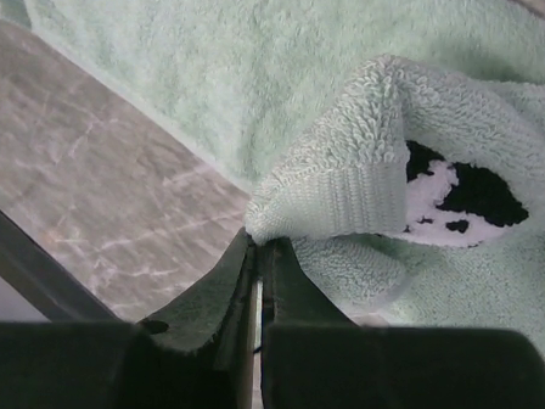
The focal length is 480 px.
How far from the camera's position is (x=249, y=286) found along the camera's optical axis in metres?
0.10

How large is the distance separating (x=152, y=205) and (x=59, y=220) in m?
0.12

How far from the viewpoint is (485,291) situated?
175mm

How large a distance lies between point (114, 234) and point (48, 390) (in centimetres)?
31.6

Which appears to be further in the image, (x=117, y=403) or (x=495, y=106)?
(x=495, y=106)

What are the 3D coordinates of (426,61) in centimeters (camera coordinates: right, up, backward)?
(4.9, 4.6, -15.0)

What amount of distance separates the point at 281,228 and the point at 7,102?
0.25 metres

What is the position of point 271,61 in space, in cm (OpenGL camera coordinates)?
(0.0, 5.5, -18.0)

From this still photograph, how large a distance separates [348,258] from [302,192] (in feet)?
0.14

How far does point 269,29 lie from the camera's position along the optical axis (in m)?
0.17

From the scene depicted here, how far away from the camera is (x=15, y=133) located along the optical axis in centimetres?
32.5

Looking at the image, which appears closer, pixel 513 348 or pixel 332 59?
pixel 513 348

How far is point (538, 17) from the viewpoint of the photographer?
0.13 m

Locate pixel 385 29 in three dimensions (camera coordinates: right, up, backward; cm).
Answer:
(3.7, 5.7, -15.2)

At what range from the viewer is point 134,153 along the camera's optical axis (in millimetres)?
266

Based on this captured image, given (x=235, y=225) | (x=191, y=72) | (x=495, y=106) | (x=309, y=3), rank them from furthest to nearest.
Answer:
(x=235, y=225)
(x=191, y=72)
(x=309, y=3)
(x=495, y=106)

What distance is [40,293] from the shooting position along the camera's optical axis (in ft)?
1.56

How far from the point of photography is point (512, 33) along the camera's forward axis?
133mm

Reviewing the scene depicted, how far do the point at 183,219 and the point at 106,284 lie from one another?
14.9 cm

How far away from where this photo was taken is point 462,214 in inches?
5.62

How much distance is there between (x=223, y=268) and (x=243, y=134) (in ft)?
0.36

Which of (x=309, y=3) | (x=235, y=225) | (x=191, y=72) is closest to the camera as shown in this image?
(x=309, y=3)

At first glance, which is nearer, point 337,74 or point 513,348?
point 513,348
